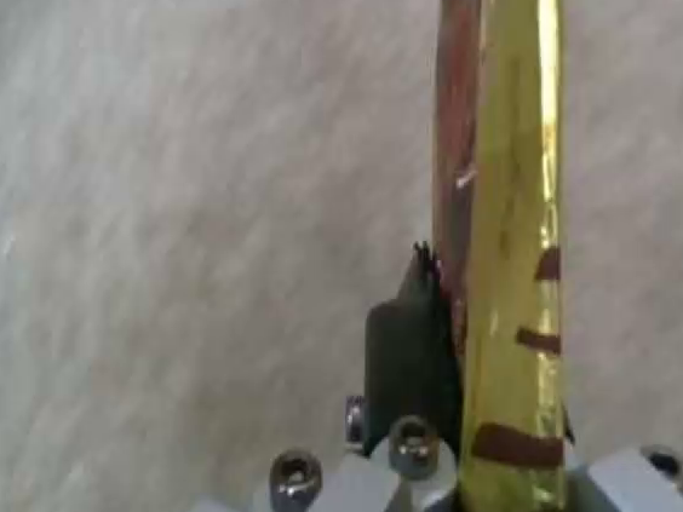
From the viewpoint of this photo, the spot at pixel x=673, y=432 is 5 inches away.
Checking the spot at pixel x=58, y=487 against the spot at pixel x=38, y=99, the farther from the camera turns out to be the spot at pixel x=38, y=99.
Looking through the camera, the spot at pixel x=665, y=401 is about 5 inches away.
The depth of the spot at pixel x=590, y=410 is 5 inches.
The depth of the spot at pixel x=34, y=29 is 7 inches.
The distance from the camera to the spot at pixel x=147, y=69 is 7 inches.
